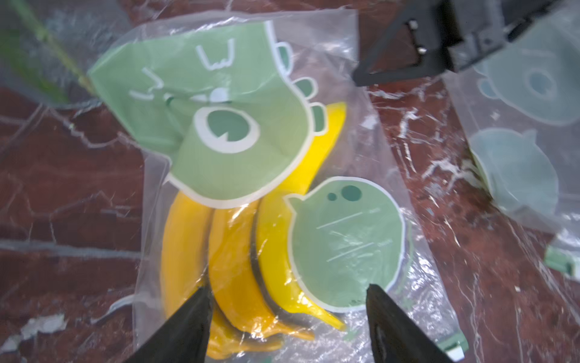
how far between the spot at (299,173) and the spot at (448,209)
Report lengths in centimetres.
16.3 centimetres

how far between the spot at (210,346) and the spot at (478,39)
Report lengths in centimetres.
28.2 centimetres

how far between the spot at (229,243) and the spot at (70,90)
Report lengths in centimetres.
20.0 centimetres

Give me the depth of the spot at (70,90). Report lengths in centimetres.
18.6 centimetres

How far back from the lens is the spot at (448,209), in centimetres?
20.9 centimetres

Estimate how far from the lens the spot at (229,243) is. Report lengths in centimetres.
15.7 centimetres

What's the camera depth reading for the spot at (478,39), in centimetres?
14.6 centimetres

Camera-to-spot at (210,346) range, in centimetres?
14.5 centimetres

